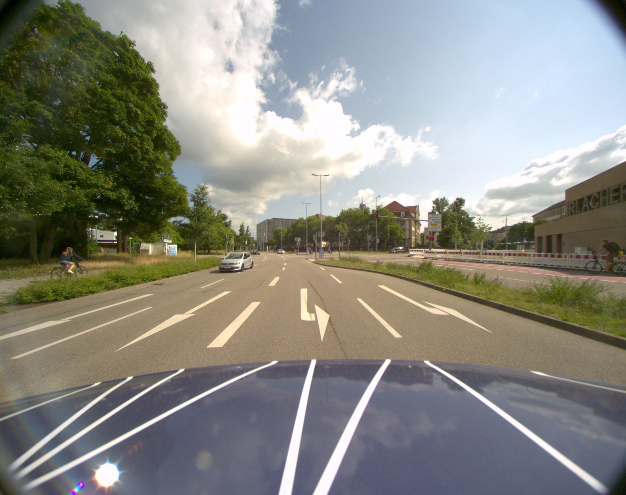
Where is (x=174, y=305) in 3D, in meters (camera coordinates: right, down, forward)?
(-4.46, 1.78, 6.99)

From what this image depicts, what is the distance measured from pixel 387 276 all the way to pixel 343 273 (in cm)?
309

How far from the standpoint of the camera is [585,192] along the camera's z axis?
20359 mm

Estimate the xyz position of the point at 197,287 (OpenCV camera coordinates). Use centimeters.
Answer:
(-554, 178, 1047)

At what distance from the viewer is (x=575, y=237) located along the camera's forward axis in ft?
71.9

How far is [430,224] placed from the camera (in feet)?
98.0

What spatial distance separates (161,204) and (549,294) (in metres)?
27.1

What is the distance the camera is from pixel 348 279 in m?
11.3

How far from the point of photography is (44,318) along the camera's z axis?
6.06 metres

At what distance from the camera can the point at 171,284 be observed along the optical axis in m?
11.6

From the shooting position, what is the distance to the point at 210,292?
914 centimetres

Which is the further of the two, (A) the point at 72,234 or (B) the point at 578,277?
(A) the point at 72,234

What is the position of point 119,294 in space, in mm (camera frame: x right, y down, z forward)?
(-7856, 1810, 8850)

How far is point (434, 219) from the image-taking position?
29.9 metres

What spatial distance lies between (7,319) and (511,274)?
2074 centimetres

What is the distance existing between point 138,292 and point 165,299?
2.46 m

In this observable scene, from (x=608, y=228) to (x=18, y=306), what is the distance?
34.3 meters

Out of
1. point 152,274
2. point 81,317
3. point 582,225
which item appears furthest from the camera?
point 582,225

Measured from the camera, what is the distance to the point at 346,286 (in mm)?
9588

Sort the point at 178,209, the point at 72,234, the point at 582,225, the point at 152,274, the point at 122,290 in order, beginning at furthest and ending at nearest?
the point at 72,234 → the point at 582,225 → the point at 178,209 → the point at 152,274 → the point at 122,290

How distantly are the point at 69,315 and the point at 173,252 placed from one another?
27901 millimetres

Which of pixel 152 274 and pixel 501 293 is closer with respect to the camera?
pixel 501 293

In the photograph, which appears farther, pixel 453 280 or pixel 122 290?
pixel 122 290
